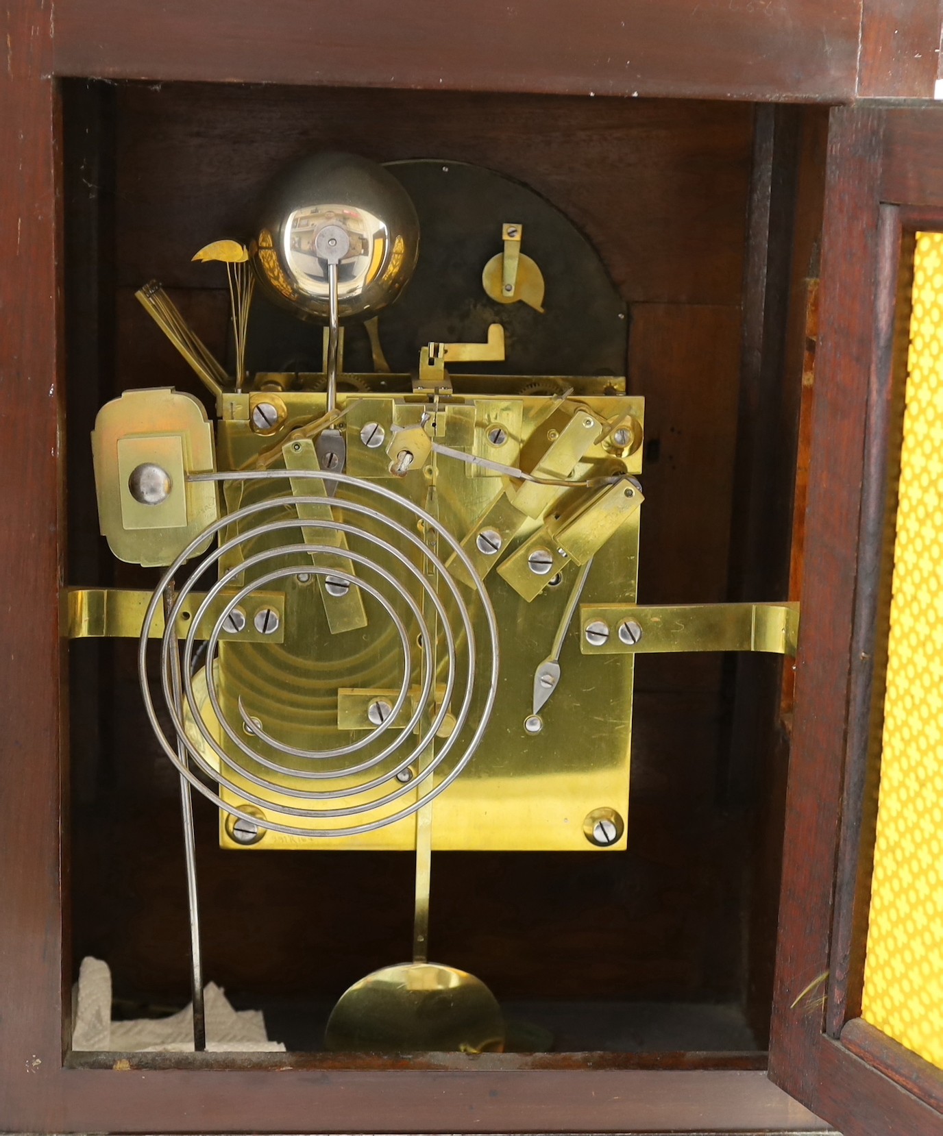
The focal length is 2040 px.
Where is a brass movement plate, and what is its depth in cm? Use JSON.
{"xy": [364, 658], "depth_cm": 75.6}
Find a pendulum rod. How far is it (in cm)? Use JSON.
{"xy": [423, 757], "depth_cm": 75.9}
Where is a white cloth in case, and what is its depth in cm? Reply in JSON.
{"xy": [160, 1028], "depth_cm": 82.2}
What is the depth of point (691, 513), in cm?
83.3
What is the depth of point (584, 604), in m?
0.76
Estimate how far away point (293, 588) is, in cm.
75.1
